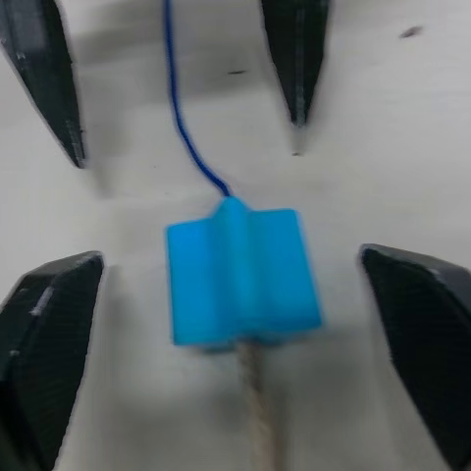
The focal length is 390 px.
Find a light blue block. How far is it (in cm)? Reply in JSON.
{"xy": [240, 272], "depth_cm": 8.2}
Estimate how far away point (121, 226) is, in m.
0.11
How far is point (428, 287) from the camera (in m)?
0.07
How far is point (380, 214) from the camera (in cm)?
10.6
